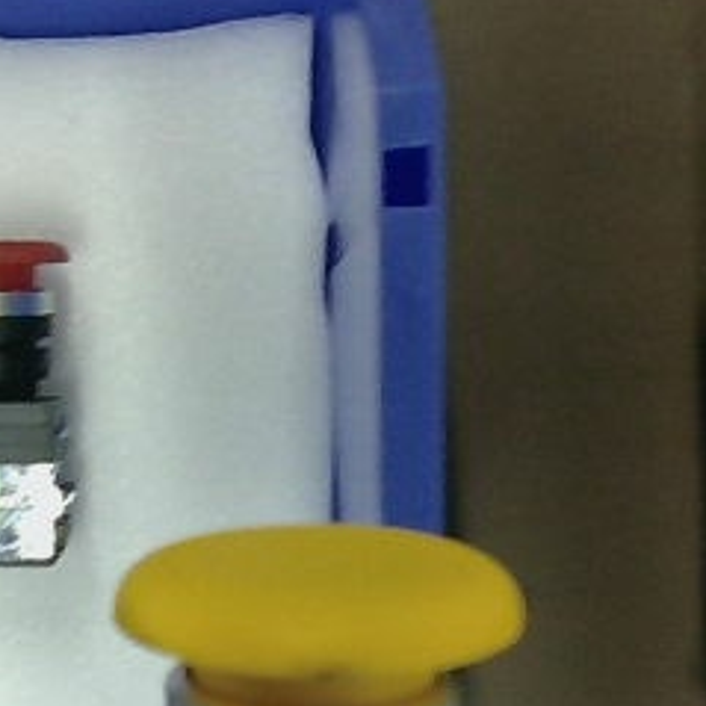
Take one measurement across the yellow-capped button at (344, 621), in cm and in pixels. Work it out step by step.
True size ≈ 4.1 cm
Edge pixels: (119, 621), (524, 621)
Size in the image = 524 − 119 = 405 px
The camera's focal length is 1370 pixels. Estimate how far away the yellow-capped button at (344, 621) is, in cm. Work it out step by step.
Depth = focal length × true size / size in the image = 1370 × 4.1 / 405 = 13.9 cm
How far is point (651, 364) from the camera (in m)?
0.38
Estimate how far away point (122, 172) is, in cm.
34.9
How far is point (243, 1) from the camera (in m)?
0.34
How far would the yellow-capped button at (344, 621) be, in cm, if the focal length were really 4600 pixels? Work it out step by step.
Depth = focal length × true size / size in the image = 4600 × 4.1 / 405 = 46.6 cm
